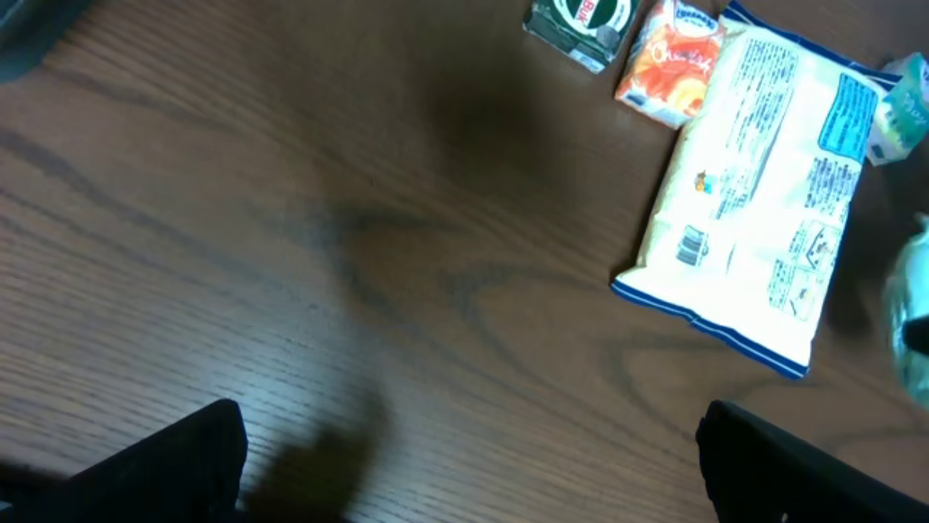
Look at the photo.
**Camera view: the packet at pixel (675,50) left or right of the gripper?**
Right

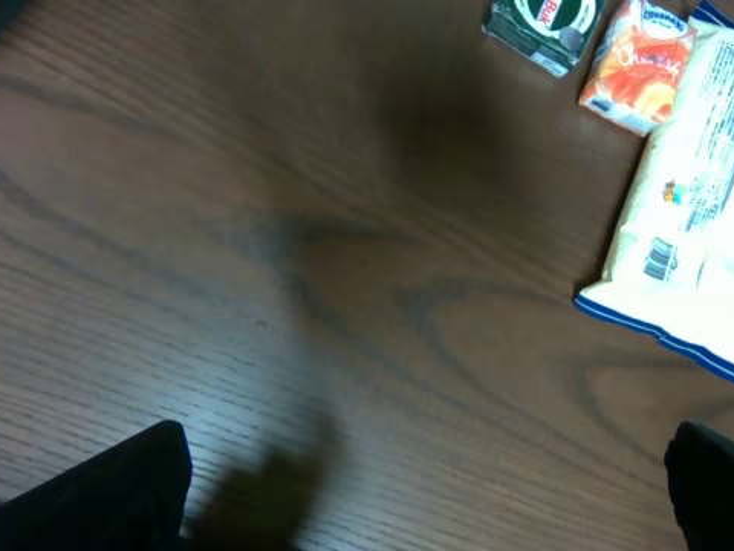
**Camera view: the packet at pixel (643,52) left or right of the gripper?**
Right

